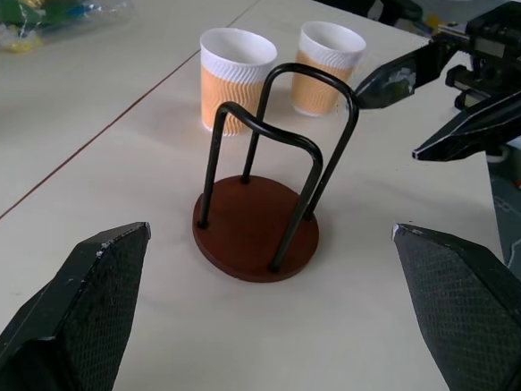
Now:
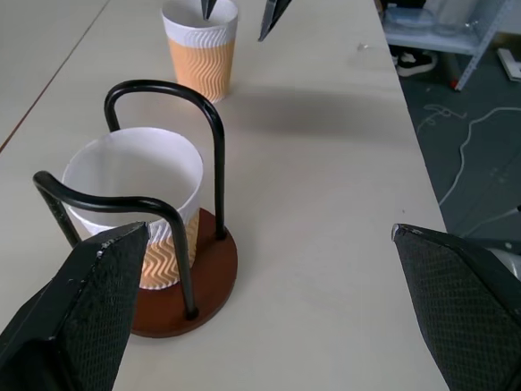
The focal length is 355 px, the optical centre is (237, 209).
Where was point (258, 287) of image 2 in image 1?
[330, 268]
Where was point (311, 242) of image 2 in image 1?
[382, 248]
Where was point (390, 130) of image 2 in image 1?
[468, 183]
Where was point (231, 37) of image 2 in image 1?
[352, 65]
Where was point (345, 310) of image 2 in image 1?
[402, 311]
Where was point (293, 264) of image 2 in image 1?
[363, 260]
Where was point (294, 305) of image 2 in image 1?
[358, 292]
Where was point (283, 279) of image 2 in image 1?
[352, 269]
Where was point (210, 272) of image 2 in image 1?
[294, 241]
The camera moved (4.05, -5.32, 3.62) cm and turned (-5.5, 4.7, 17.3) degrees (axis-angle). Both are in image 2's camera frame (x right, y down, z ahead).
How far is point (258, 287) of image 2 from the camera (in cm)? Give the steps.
Match in image 1: (330, 268)
Lens distortion: small
With the camera's turn undone = (330, 268) rotated by (5.5, -4.7, -17.3) degrees = (307, 208)
Disparity in y = 208 - 287 = -79 px
Pixels from centre = 208 - 209 = -1 px
Depth = (focal length · move down - pixels from centre · move ahead) / disparity = (355 · (-5.32) - (-1) · 3.62) / (-79) = (-1888.6 - (-3.62)) / (-79) = -1884.98 / (-79) = 23.9 cm
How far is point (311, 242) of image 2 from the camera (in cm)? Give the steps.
Match in image 1: (382, 248)
Lens distortion: small
With the camera's turn undone = (382, 248) rotated by (5.5, -4.7, -17.3) degrees = (349, 174)
Disparity in y = 174 - 242 = -68 px
Pixels from centre = 174 - 209 = -35 px
Depth = (focal length · move down - pixels from centre · move ahead) / disparity = (355 · (-5.32) - (-35) · 3.62) / (-68) = (-1888.6 - (-126.7)) / (-68) = -1761.9 / (-68) = 25.9 cm
